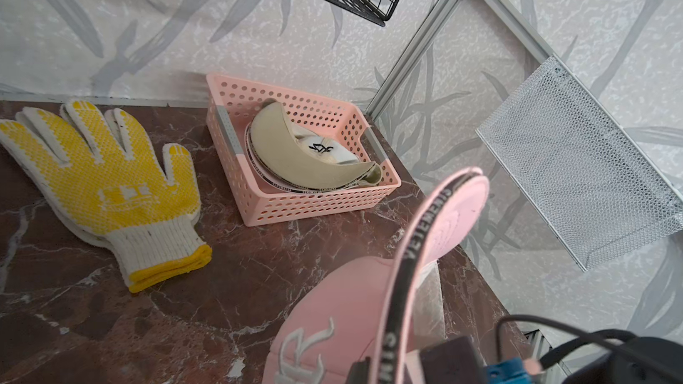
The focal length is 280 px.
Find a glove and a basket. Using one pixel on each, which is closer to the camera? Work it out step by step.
Glove: pixel (128, 209), depth ≈ 31.3 cm
Basket: pixel (334, 119), depth ≈ 60.4 cm
Depths: 31.3 < 60.4
Closer to the camera: glove
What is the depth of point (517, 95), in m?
0.543
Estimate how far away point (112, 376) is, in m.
0.248
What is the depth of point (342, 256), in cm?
47.4
